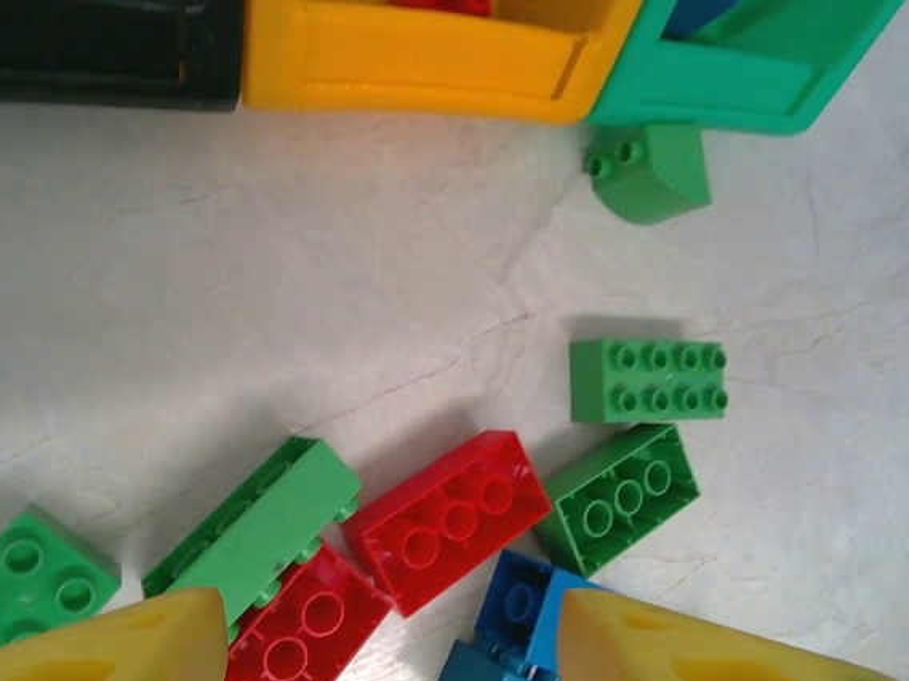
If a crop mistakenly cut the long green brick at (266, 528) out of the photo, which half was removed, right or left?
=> Left.
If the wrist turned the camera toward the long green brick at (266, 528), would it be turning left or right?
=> Left.
